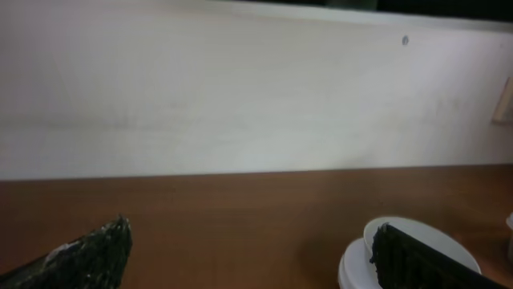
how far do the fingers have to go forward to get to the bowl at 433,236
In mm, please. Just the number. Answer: 183
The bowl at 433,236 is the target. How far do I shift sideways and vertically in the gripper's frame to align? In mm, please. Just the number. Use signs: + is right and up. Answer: +234, -187
